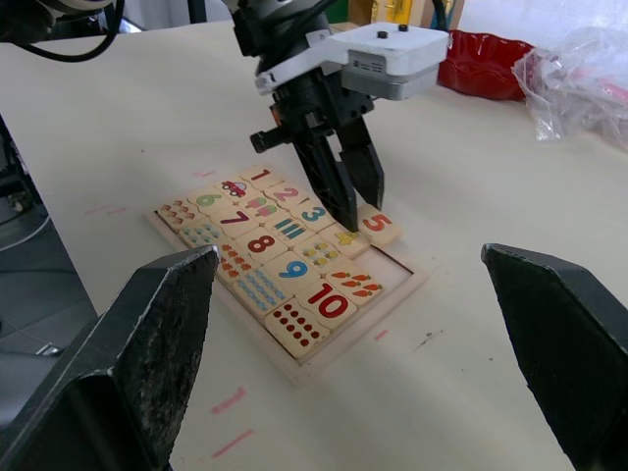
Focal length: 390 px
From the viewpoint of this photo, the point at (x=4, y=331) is 101.5 centimetres away.
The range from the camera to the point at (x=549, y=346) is 7.4 centimetres.
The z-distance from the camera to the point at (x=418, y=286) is 27.6 centimetres.
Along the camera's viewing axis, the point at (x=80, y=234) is 29.8 centimetres out.
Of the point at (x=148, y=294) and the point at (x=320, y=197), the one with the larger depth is the point at (x=320, y=197).
